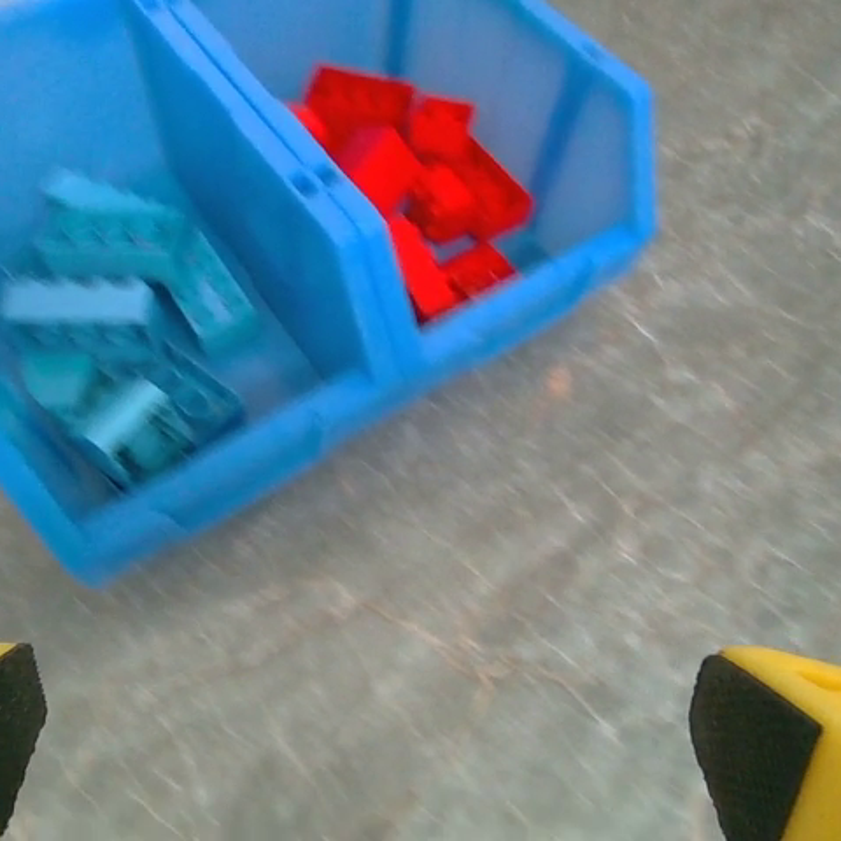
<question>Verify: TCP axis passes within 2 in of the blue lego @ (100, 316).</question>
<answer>no</answer>
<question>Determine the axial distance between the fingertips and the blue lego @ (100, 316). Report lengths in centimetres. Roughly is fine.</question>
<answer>22</answer>
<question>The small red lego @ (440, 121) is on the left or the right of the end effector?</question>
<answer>right</answer>
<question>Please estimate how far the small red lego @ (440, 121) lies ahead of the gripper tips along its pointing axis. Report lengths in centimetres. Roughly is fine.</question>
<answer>34</answer>
